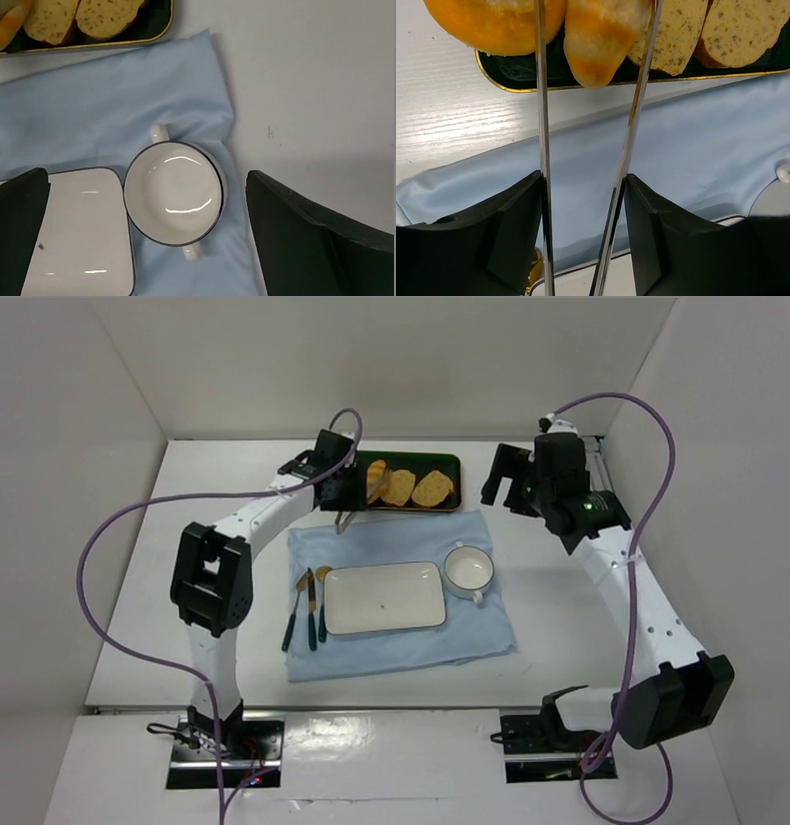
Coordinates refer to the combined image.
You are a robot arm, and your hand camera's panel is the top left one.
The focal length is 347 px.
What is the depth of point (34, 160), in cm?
45.3
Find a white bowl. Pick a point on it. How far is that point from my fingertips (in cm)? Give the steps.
Where the fingertips would meet: at (145, 177), depth ≈ 14.9 cm
White bowl: at (173, 193), depth ≈ 38.6 cm
Ahead = object depth - fingertip depth = 38.6 - 14.9 = 23.7 cm
Right of the fingertips ≈ 2.2 cm
Down from the fingertips ≈ 4.8 cm
Distance = √(ahead² + right² + down²) = √(23.7² + 2.2² + 4.8²) = 24.3 cm
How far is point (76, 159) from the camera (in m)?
0.435
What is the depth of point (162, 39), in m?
0.413
